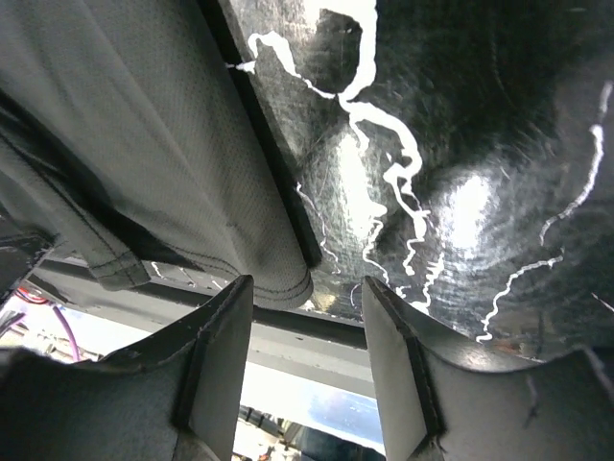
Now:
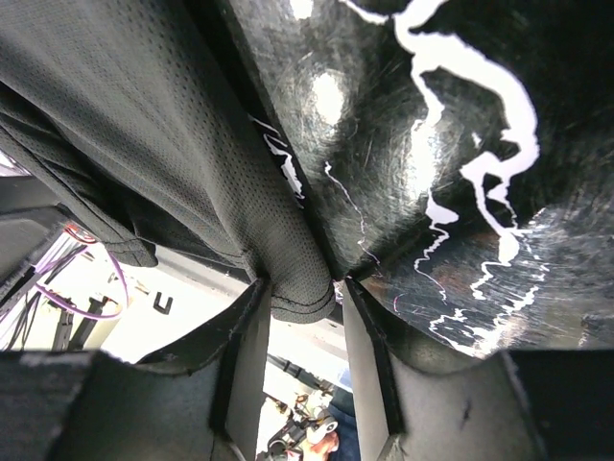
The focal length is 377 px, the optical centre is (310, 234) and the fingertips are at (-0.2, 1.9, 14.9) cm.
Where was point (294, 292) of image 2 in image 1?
[275, 282]
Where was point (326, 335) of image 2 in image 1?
[293, 353]
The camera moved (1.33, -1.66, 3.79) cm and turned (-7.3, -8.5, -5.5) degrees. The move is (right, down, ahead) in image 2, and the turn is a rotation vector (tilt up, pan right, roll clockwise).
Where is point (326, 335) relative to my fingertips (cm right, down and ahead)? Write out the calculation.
Match in image 1: (293, 353)
Lens distortion: small
Without the rotation = (293, 353) rotated by (7.3, 8.5, 5.5) degrees = (340, 303)
Parallax in y = 303 - 335 = -32 px
Pixels from centre = 303 - 234 = 69 px
Depth = (focal length * move down - pixels from centre * move ahead) / parallax = (377 * (-1.66) - 69 * 3.79) / (-32) = (-625.82 - 261.51) / (-32) = -887.33 / (-32) = 27.7 cm
Right of the camera = (x - centre x) * depth / focal length = (326 - 310) * 27.7 / 377 = 1.2 cm
Down from the camera = (y - centre y) * depth / focal length = (335 - 234) * 27.7 / 377 = 7.4 cm
From the fingertips = (right, down, depth) - fingertips = (1.2, 7.4, 27.7) - (-0.2, 1.9, 14.9) = (1.4, 5.5, 12.8) cm
Would the fingertips close on that exact spot? no
